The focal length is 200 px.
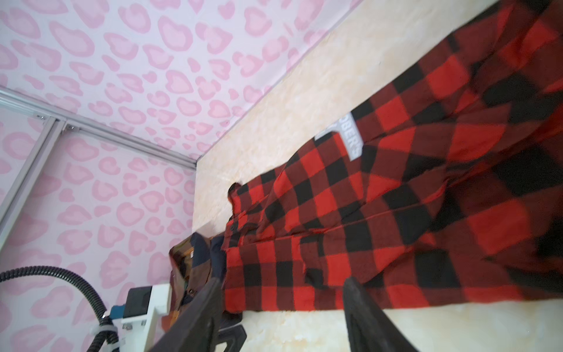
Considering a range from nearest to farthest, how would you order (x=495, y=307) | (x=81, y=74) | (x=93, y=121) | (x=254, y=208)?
(x=495, y=307) < (x=254, y=208) < (x=81, y=74) < (x=93, y=121)

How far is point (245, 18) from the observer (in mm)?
446

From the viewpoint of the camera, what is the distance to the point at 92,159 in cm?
60.2

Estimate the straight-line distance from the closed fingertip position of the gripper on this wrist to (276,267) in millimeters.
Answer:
293

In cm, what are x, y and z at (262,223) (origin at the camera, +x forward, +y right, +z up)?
(39.1, -3.5, -8.6)

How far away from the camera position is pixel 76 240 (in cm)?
51.2

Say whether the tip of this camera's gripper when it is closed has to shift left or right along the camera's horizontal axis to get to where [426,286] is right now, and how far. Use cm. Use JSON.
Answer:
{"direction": "right", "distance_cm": 15.7}

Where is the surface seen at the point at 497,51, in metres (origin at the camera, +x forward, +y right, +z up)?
(0.235, 0.260, 0.140)

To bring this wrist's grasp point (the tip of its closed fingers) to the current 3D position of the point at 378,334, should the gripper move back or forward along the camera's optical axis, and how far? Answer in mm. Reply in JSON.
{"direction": "back", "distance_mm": 34}

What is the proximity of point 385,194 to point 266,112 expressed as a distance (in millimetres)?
386

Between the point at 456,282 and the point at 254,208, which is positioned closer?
the point at 456,282

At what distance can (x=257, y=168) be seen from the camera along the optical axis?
0.507 meters

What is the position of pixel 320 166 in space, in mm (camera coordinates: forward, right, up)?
(360, 74, 18)

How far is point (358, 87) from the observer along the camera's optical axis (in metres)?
0.365

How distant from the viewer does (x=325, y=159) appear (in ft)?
1.162

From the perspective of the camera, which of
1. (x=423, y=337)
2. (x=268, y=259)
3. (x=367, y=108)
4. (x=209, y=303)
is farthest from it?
(x=268, y=259)

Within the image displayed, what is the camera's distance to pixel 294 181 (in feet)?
1.254

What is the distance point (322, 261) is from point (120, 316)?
0.264 m

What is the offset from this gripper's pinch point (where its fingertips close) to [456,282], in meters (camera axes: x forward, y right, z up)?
(0.098, 0.174, -0.046)

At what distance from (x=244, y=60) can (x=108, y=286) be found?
2.190 ft

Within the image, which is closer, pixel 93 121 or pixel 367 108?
pixel 367 108

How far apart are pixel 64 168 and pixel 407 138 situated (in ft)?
2.686

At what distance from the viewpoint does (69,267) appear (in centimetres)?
48.6

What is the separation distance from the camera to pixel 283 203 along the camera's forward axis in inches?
15.55

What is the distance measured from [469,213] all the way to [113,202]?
80.7cm

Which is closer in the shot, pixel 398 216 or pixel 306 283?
pixel 398 216

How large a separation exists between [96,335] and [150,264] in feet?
1.486
